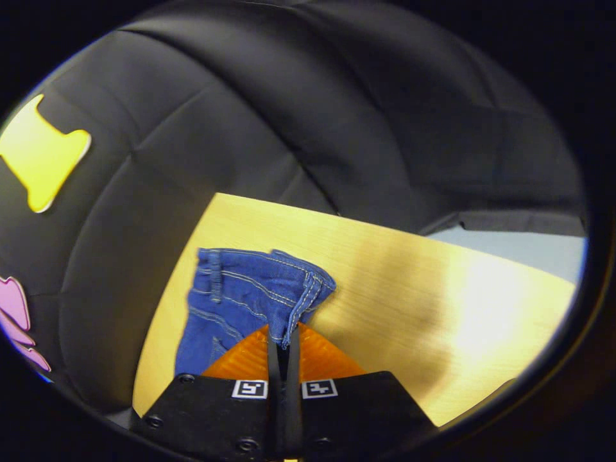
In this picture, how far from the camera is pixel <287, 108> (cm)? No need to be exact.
43

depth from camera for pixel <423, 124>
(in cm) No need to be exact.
39

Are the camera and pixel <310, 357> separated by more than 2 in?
yes

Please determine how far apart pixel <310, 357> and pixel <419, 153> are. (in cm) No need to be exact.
59

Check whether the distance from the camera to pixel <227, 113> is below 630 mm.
yes

